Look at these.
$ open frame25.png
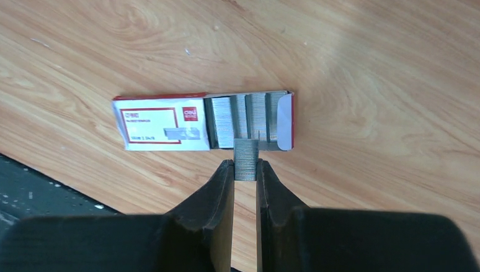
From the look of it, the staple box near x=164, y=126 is 186 mm from the camera.
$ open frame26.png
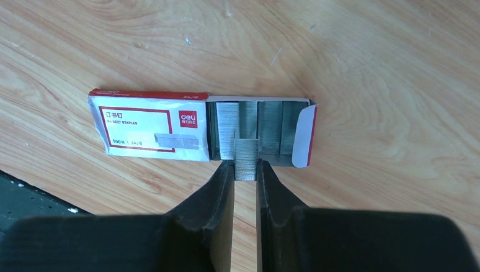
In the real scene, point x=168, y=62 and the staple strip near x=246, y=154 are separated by 65 mm, point to point.
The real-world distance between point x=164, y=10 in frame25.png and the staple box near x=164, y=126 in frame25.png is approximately 74 mm.
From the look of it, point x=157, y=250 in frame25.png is 35 mm from the camera.
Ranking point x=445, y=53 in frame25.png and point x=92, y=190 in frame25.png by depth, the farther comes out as point x=92, y=190 in frame25.png.
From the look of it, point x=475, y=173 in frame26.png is 149 mm from the camera.
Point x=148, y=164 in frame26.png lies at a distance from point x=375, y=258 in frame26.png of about 168 mm.
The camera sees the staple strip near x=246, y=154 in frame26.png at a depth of 145 mm.
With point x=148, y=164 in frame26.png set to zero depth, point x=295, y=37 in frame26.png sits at -51 mm.
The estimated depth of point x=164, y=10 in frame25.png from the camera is 166 mm.
